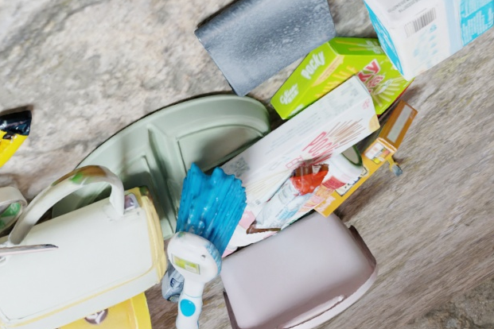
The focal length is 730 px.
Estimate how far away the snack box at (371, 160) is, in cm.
83.2
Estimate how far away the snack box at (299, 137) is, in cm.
69.1
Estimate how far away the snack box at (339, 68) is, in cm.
68.9
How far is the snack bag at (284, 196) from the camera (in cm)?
71.7
